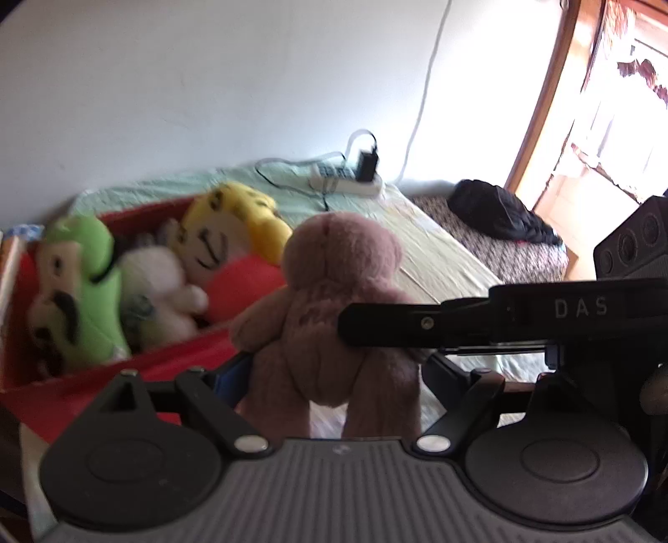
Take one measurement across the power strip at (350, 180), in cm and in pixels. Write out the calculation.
True span ≈ 16.4 cm
Edge pixels: (309, 176), (383, 184)
Apparent span = √((383 − 309)² + (184 − 176)²) = 74 px
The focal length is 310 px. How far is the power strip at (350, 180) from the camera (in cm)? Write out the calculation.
Depth = focal length × true span / apparent span = 310 × 16.4 / 74 = 68.7 cm
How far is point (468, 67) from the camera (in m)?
0.800
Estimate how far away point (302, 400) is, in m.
0.124
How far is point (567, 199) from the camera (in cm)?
205.7
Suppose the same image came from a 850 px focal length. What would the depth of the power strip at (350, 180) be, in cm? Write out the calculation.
Depth = focal length × true span / apparent span = 850 × 16.4 / 74 = 188.4 cm
